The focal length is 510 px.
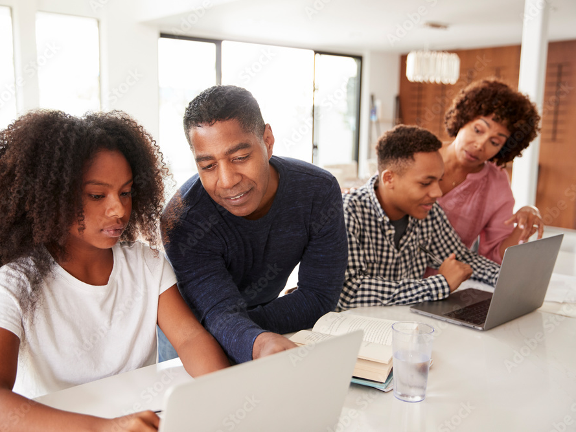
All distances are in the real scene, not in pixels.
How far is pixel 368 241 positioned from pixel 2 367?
1134 mm

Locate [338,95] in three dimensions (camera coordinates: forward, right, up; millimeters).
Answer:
(7721, 760, 1817)

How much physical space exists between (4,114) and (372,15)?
361 centimetres

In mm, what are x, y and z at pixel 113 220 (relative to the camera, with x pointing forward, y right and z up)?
(1061, -367, -10)

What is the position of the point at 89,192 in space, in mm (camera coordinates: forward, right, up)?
(1061, -417, 50)

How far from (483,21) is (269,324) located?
5.16 m

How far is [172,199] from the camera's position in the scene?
52.2 inches

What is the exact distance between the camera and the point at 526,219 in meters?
2.00

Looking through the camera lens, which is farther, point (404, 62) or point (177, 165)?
point (404, 62)

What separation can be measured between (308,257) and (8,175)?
770 mm

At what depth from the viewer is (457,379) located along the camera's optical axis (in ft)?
3.44

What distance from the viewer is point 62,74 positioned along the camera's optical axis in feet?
15.8

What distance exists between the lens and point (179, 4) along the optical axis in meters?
4.64

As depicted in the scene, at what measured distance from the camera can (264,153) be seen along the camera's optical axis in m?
1.27

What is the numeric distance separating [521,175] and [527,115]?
73.9 inches

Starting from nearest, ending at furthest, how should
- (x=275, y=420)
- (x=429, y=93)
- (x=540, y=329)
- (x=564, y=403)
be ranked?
1. (x=275, y=420)
2. (x=564, y=403)
3. (x=540, y=329)
4. (x=429, y=93)

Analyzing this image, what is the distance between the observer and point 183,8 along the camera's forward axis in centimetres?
461

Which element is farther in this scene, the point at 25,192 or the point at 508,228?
the point at 508,228

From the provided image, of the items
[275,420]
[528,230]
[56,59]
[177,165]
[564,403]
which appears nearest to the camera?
[275,420]

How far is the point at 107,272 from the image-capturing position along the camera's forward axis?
116 cm

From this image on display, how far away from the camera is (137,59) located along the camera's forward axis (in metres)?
5.21

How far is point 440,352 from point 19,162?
1.00m
